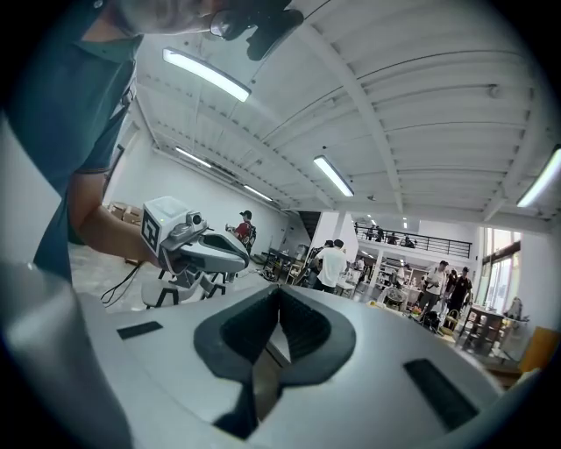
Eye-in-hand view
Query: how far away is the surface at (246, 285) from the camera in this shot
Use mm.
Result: 2835 mm
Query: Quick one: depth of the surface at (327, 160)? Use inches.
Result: 71.2 in
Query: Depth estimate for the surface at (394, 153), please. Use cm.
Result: 137.7 cm
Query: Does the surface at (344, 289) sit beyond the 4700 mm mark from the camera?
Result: No
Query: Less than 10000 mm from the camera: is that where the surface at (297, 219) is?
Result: Yes
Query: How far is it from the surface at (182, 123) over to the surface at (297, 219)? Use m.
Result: 4.836 m
